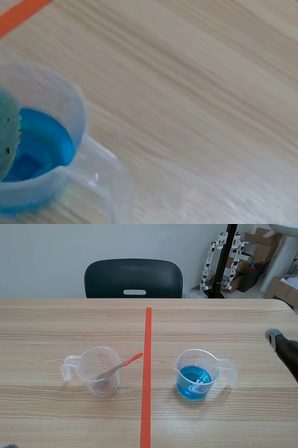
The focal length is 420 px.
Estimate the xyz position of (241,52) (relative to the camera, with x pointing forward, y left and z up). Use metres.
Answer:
(0.469, -0.106, 0.069)

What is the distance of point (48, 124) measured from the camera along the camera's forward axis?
344 millimetres

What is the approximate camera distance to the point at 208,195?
0.373m

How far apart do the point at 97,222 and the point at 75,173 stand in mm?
83

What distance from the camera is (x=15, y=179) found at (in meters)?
0.338

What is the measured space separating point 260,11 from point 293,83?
112 mm

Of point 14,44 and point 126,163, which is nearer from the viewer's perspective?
point 126,163

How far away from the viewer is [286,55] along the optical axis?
0.482 metres

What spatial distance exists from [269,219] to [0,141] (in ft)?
1.034

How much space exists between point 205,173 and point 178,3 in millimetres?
213

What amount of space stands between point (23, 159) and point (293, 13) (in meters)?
0.377

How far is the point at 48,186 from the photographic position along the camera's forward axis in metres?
0.294

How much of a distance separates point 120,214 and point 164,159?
0.212 ft

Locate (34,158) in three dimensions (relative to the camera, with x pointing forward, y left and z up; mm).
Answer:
(346, 87, -36)

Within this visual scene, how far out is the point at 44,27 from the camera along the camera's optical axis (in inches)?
16.97

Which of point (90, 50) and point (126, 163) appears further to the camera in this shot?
point (90, 50)

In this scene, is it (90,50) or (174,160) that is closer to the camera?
(174,160)

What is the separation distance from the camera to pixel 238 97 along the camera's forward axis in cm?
43.6

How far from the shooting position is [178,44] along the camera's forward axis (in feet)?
1.496

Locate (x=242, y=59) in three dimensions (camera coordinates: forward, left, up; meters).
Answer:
(0.464, -0.106, 0.059)

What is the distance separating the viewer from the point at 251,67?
46.1cm
